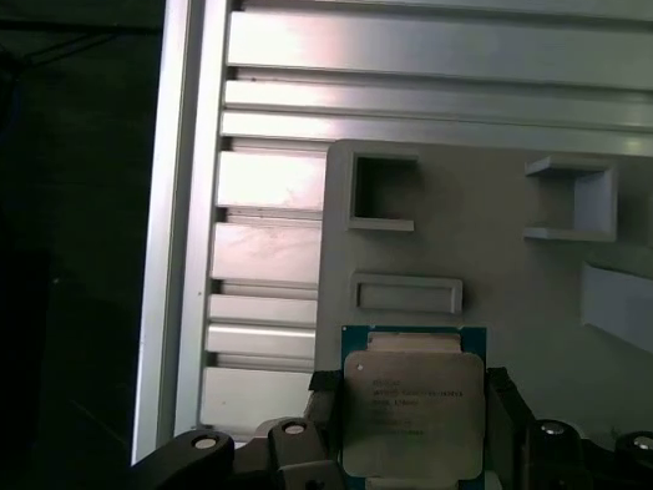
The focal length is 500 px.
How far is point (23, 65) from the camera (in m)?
1.045
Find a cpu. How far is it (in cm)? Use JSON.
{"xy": [411, 415], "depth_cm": 14.8}
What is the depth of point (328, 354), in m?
0.263
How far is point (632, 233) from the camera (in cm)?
26.6
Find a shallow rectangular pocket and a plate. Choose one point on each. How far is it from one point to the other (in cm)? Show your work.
Shallow rectangular pocket: at (408, 294), depth ≈ 25.5 cm
Plate: at (510, 266), depth ≈ 26.5 cm
Difference in the image plane ≈ 5.7 cm
Depth difference = 26.5 − 25.5 = 1.0 cm
Distance = √(difference in the image plane² + depth difference²) = √(5.7² + 1.0²) = 5.8 cm
